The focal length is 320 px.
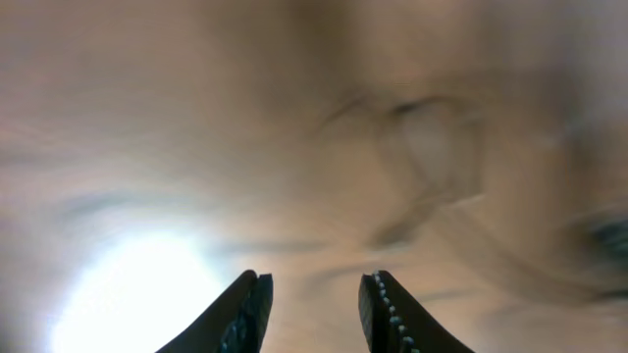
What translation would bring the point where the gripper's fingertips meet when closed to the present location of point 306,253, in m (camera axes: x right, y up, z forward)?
(-0.008, -0.038, 0.205)

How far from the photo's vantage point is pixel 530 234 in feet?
1.295

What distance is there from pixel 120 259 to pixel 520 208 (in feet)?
1.400

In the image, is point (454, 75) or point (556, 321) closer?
point (454, 75)

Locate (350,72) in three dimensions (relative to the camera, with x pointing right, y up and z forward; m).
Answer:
(0.032, 0.099, 0.299)

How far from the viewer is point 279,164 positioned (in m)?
0.284

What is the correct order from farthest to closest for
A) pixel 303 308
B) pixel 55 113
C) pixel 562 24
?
pixel 562 24, pixel 303 308, pixel 55 113

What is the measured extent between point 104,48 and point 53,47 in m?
0.032

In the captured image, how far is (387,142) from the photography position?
0.318 meters

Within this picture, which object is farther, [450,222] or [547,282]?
[547,282]

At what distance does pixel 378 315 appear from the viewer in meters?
0.084

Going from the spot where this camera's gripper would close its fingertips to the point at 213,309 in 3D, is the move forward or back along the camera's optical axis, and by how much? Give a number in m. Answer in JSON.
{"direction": "back", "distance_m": 0.028}

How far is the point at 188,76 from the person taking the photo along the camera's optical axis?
0.254 m

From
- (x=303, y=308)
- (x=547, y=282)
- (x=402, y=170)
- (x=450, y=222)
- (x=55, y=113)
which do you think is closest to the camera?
(x=55, y=113)

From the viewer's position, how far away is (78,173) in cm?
23.6

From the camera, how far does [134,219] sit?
0.822 feet

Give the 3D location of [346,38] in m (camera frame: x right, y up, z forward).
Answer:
(0.028, 0.128, 0.295)

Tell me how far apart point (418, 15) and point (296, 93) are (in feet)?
0.498

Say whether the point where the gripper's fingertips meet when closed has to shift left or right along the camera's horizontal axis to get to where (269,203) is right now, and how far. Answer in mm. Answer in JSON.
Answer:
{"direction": "left", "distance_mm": 41}

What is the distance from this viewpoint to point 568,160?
1.330 feet

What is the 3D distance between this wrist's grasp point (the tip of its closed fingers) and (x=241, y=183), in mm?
193

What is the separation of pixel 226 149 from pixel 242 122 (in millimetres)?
27

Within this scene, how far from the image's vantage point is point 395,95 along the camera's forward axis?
0.316m

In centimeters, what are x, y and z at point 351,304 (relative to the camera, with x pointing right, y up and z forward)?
(3.6, -12.9, 32.1)

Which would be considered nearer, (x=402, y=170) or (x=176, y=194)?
(x=176, y=194)

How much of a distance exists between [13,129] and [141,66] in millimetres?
97

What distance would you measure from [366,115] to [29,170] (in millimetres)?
272
